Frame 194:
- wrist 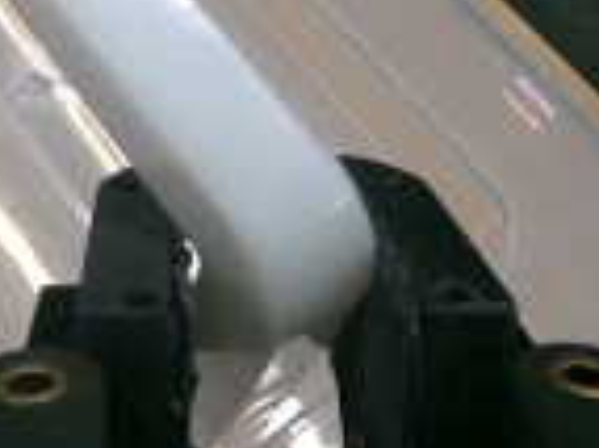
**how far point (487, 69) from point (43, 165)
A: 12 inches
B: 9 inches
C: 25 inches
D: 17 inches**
B: 9 inches

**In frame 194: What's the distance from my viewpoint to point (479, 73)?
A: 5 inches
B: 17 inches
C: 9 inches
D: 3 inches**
B: 17 inches

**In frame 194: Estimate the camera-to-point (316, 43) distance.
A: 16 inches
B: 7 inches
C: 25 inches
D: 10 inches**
A: 16 inches

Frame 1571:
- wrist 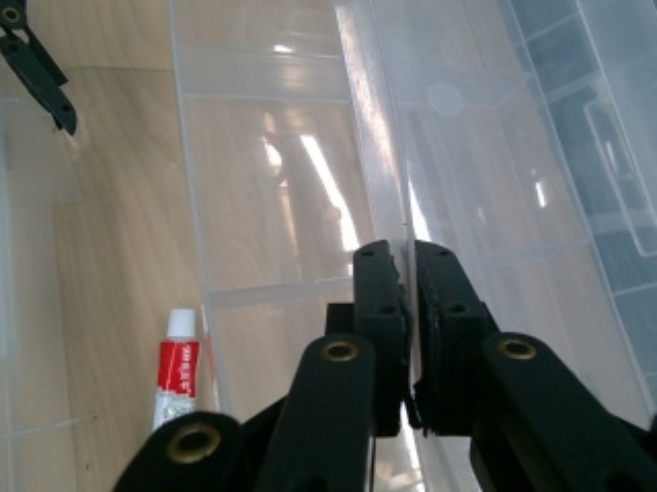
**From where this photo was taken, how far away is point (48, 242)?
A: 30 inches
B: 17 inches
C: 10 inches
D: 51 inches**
C: 10 inches

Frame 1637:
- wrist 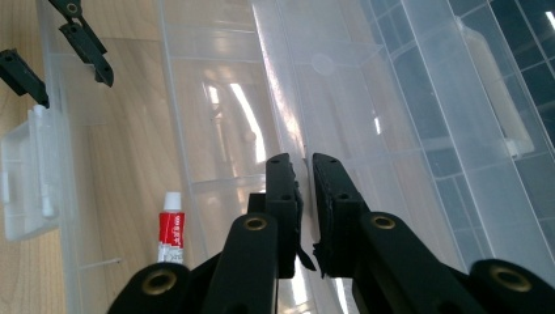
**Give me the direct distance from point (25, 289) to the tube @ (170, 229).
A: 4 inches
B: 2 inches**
A: 4 inches

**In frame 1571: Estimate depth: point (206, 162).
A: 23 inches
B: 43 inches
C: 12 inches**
C: 12 inches

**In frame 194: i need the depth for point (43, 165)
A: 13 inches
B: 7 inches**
A: 13 inches

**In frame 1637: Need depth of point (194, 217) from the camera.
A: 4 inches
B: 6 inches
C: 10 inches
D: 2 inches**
C: 10 inches

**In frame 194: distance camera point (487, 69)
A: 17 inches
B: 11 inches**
A: 17 inches

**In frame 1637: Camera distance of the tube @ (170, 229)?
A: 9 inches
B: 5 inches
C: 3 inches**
A: 9 inches

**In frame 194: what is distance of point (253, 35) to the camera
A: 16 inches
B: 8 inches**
A: 16 inches

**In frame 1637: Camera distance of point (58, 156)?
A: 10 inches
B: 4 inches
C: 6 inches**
C: 6 inches

